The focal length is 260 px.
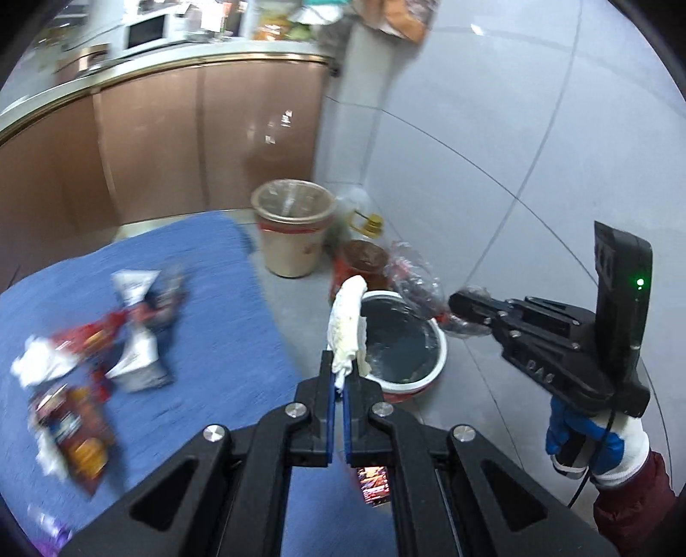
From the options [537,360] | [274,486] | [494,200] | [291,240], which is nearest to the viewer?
[274,486]

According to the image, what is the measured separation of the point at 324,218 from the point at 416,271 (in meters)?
0.607

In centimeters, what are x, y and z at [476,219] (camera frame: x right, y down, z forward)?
(26.5, -13.4, 44.9)

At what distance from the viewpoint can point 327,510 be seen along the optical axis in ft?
0.526

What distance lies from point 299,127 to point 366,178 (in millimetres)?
335

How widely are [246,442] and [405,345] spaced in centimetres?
63.3

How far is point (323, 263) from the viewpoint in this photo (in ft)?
3.429

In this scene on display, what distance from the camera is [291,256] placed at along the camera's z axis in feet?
2.854

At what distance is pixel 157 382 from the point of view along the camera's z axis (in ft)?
0.637

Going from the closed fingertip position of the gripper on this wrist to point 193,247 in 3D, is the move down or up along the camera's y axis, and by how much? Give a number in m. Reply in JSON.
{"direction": "up", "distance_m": 0.093}

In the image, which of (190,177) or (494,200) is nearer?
(494,200)

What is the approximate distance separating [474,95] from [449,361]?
23.23 inches

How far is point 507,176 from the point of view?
35.6 cm

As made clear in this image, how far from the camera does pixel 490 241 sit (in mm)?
425

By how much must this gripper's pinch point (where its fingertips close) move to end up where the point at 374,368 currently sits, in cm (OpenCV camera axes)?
(9.7, 18.7, 57.7)

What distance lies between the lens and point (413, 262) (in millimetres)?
225

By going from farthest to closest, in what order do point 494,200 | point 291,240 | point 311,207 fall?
1. point 311,207
2. point 291,240
3. point 494,200

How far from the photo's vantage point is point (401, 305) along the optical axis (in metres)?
0.632

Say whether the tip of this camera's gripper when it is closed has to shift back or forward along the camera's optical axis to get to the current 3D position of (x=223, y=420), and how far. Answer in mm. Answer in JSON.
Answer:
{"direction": "forward", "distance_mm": 67}

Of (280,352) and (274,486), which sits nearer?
(274,486)

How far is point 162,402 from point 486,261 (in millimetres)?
534

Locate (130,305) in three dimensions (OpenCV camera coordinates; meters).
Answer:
(-0.221, 0.018, 0.212)

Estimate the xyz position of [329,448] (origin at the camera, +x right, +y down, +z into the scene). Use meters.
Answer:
(-0.003, 0.048, 0.068)

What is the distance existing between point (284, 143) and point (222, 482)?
1070mm

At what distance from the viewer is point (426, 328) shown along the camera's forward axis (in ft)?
1.981

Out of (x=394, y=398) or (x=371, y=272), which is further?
(x=371, y=272)

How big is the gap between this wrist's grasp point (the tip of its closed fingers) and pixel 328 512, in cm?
15.3
